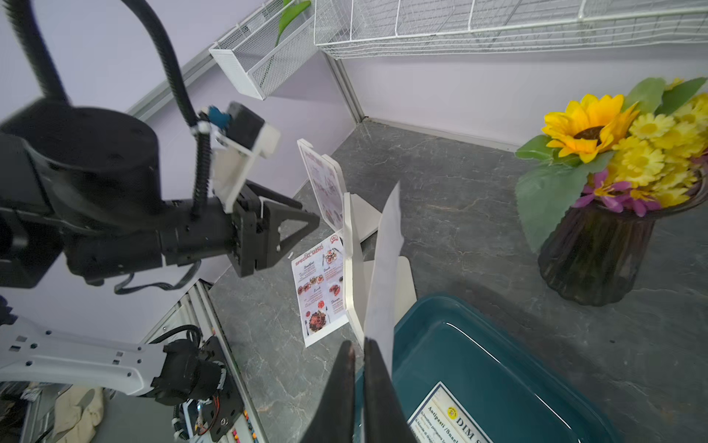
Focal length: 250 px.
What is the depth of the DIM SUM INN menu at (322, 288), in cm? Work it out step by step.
Real size ≈ 20.0 cm
Opposite edges: (315, 245), (330, 332)
Size in pixels = √((330 - 315)² + (332 - 245)²) = 88 px
Distance = focal length · real size / size in pixels = 250 · 20.0 / 88 = 56.8 cm
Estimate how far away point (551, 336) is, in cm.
34.8
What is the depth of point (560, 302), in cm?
36.5
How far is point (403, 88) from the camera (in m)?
0.667
